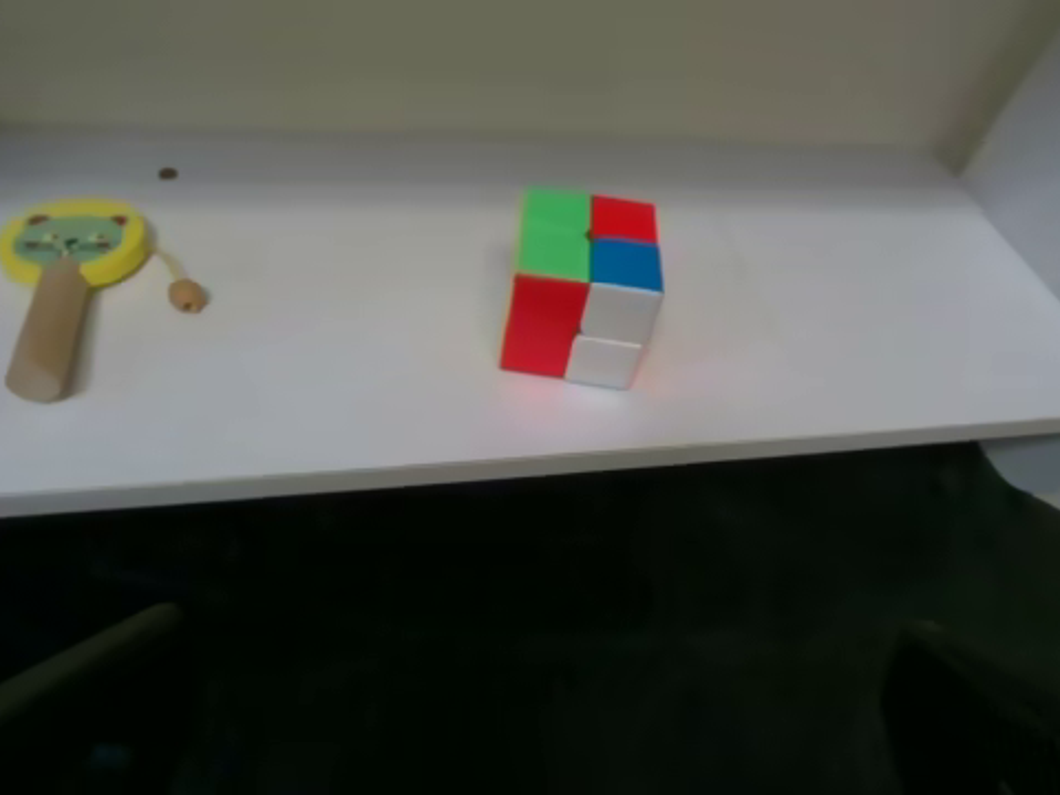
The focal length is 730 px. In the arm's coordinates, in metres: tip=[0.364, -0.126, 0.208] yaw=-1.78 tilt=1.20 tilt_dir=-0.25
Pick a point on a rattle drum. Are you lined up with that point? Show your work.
Rattle drum: pixel (54, 279)
Where the gripper would land, going straight down: below the picture
Gap right in the picture ≈ -0.168 m
Gap up in the picture ≈ 0.155 m
Picture right, in the arm's axes = (cos(yaw), sin(yaw)) = (cos(-1.78), sin(-1.78)) = (-0.208, -0.978)
Picture up, in the arm's axes = (-sin(yaw), cos(yaw)) = (0.978, -0.208)
Move = gap right × picture right + gap up × picture up = -0.168 × (-0.208, -0.978) + 0.155 × (0.978, -0.208) = (0.187, 0.132) m
New position = tip + move = (0.364, -0.126) + (0.187, 0.132) = (0.551, 0.006) m
Distance to move = √(0.187² + 0.132²) = 0.229 m
Lined up (within 0.02 m)? 0.229 ≥ 0.02, so no
